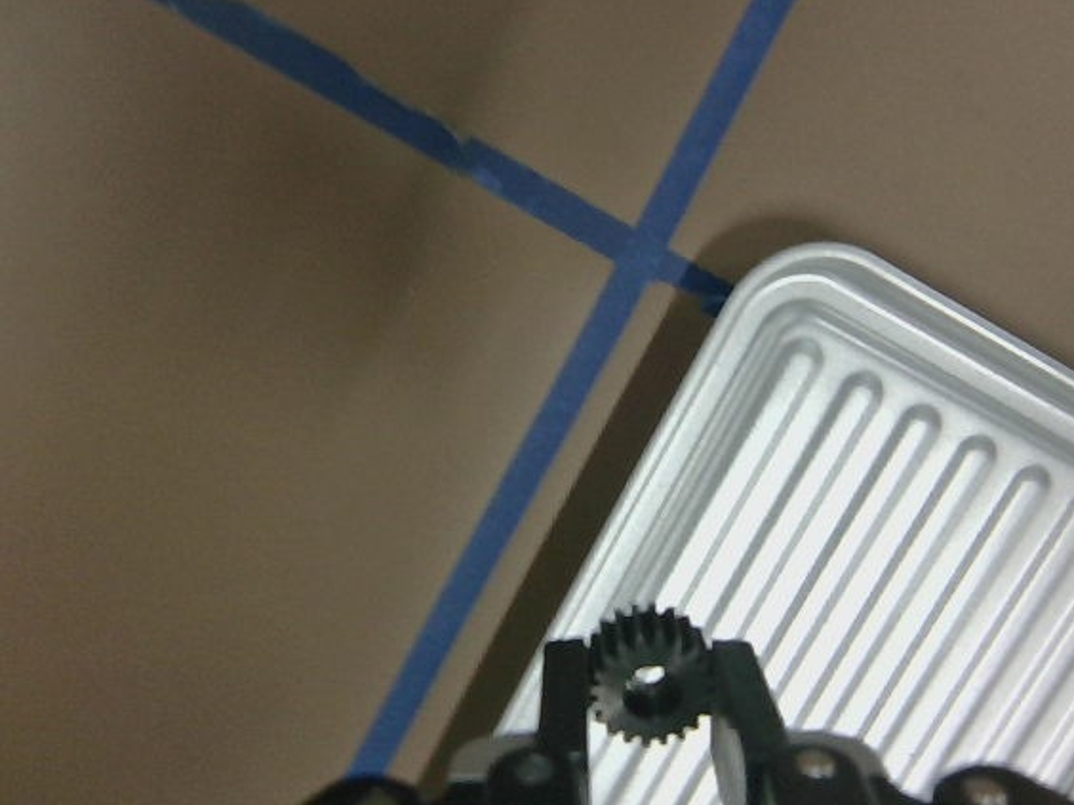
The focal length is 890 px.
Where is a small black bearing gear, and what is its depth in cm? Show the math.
Position in the image: (652, 687)
Edges: (645, 609), (656, 739)
Apparent size = sqrt((656 - 645)^2 + (739 - 609)^2) = 130 px
Physical size: about 2.1 cm
Distance from the camera = focal length * physical size / apparent size = 890 * 2.1 / 130 = 14.4 cm
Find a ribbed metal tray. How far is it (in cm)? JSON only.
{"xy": [880, 493], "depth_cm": 25.0}
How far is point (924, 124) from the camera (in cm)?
23.1
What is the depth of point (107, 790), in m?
0.24
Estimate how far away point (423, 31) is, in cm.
21.2
